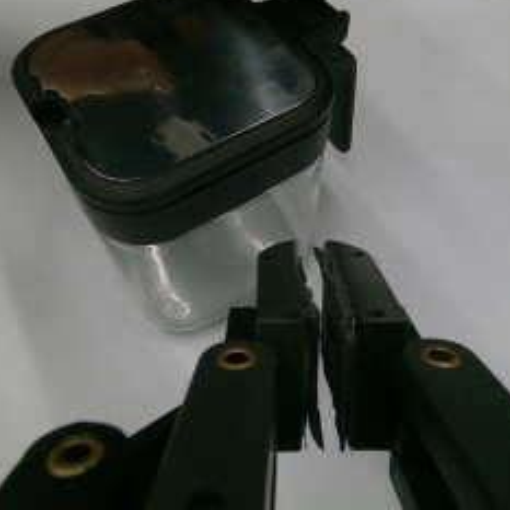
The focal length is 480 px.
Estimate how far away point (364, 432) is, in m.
0.074
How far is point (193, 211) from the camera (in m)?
0.117
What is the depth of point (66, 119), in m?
0.117
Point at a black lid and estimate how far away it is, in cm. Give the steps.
Location: (174, 88)
Edge pixels: (59, 161), (302, 39)
Apparent size = sqrt((302 - 59)^2 + (161 - 39)^2) = 272 px
Actual size: about 7.2 cm
Distance from the camera = focal length * actual size / apparent size = 480 * 7.2 / 272 = 12.7 cm
